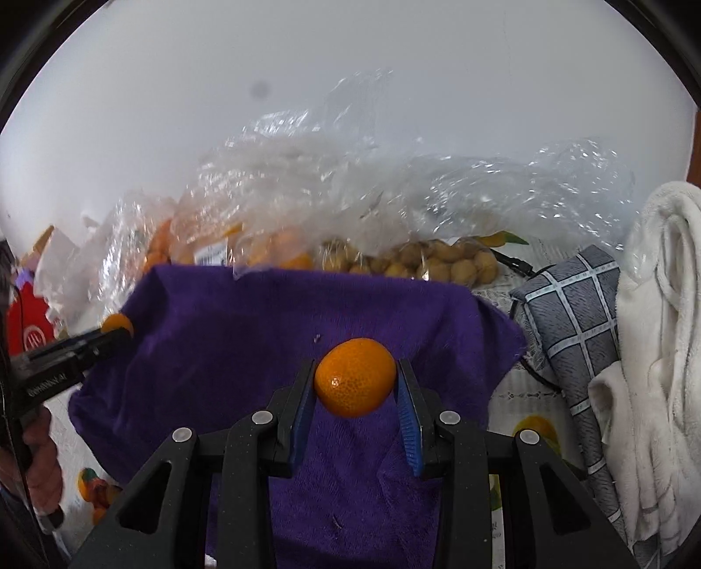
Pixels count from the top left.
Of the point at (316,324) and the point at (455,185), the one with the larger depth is the point at (316,324).
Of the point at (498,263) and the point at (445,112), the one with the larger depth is the point at (498,263).
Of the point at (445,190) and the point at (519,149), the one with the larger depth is the point at (519,149).
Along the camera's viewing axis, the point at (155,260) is 253 millimeters out.
